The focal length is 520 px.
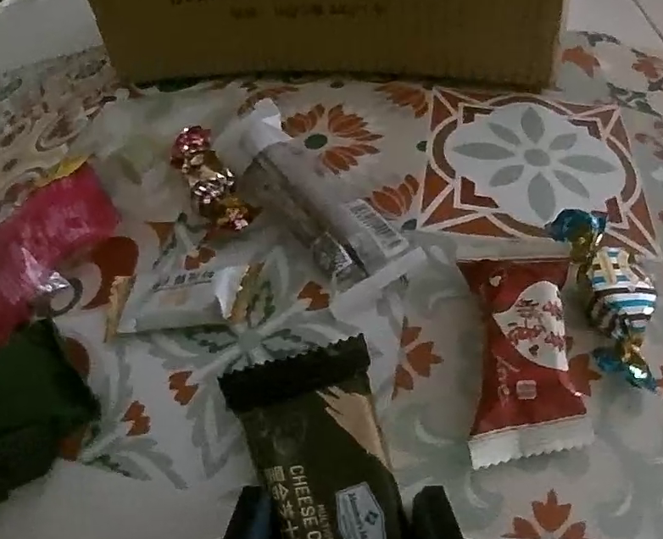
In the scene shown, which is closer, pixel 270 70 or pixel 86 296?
pixel 86 296

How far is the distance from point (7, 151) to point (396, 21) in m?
0.234

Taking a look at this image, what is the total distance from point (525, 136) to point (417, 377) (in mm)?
124

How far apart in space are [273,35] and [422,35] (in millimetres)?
70

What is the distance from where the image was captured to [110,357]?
0.162 meters

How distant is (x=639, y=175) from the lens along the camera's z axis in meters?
0.188

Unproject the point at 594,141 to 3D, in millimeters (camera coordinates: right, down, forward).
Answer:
(113, -60, 203)

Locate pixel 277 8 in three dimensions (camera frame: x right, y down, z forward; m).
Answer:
(-0.025, -0.122, 0.221)

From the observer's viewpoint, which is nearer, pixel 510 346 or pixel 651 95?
pixel 510 346

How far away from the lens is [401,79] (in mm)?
244

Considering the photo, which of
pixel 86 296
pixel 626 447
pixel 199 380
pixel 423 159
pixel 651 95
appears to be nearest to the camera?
pixel 626 447

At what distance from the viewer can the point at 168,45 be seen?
0.817 ft

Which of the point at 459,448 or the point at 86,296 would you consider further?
the point at 86,296

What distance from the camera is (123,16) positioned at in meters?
0.237

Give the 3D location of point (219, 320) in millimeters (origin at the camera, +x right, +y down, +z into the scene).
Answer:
(-35, 15, 159)

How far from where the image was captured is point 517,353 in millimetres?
125

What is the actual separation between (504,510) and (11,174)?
0.941 ft

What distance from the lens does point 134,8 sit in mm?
233

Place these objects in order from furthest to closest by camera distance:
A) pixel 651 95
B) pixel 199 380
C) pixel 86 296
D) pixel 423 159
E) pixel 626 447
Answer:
pixel 651 95, pixel 423 159, pixel 86 296, pixel 199 380, pixel 626 447

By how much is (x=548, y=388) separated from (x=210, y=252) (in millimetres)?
123

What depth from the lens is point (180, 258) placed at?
0.610 ft

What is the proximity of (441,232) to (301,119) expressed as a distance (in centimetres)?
9.3

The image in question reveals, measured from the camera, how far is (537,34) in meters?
0.198
